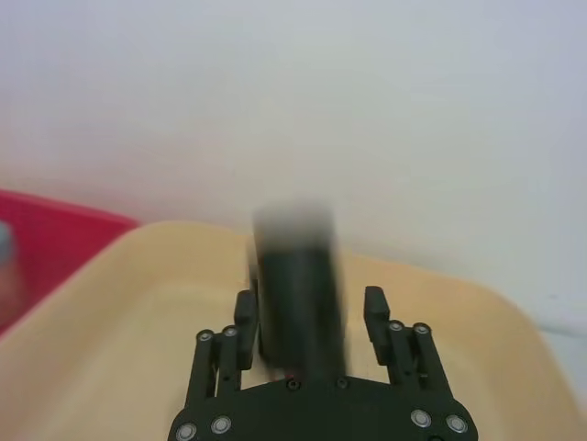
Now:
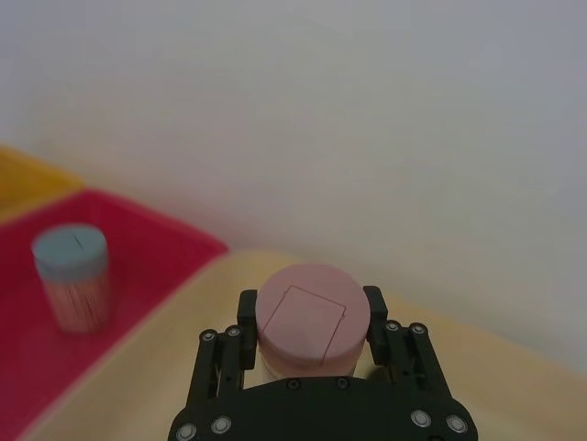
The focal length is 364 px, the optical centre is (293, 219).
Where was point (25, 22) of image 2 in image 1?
out of view
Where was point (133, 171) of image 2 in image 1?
[37, 166]
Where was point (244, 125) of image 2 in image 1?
[143, 105]
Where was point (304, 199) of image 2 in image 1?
[211, 169]
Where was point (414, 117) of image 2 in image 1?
[291, 80]
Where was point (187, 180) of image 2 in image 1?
[96, 167]
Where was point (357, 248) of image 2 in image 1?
[265, 207]
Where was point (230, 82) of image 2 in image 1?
[123, 64]
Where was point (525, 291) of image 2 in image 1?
[405, 220]
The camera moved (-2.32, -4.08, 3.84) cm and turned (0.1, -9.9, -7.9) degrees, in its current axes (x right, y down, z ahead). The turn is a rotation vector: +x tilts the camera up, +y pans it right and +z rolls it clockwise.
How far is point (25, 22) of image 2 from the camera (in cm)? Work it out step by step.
Same point in image 1: out of view, so can't triangulate
Depth ~ 40.3 cm
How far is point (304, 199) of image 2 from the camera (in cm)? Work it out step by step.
Same point in image 1: (211, 169)
Lens distortion: small
Corrected for the turn = (211, 169) rotated by (-0.1, 9.9, 7.9) degrees = (282, 164)
Parallax in y = 164 - 199 = -35 px
Pixels from centre = 164 - 219 = -55 px
Depth = (focal length * move down - pixels from centre * move ahead) / parallax = (364 * (-4.08) - (-55) * 3.84) / (-35) = (-1485.12 - (-211.2)) / (-35) = -1273.92 / (-35) = 36.4 cm
